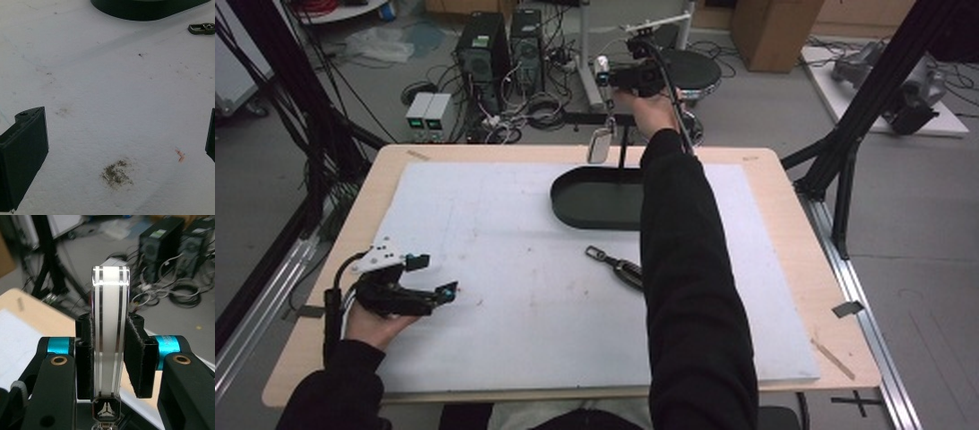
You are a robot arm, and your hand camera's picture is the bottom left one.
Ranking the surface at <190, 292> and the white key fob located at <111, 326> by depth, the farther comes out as the surface at <190, 292>.
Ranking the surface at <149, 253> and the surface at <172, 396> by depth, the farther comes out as the surface at <149, 253>.
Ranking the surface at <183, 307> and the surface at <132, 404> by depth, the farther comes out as the surface at <183, 307>.
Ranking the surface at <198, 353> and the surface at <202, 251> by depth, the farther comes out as the surface at <202, 251>.
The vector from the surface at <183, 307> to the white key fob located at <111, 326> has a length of 1.39 metres.
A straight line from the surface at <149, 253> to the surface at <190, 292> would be 0.42 metres long.
